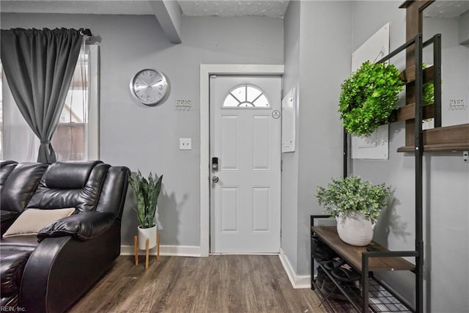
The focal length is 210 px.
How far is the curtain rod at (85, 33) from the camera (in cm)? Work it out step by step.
Opposite edges: (79, 32), (92, 33)
Real size ≈ 13.6 cm
Size in pixels = √((92 - 79)² + (33 - 32)²) = 13 px
Distance = focal length · real size / size in pixels = 210 · 13.6 / 13 = 219.7 cm
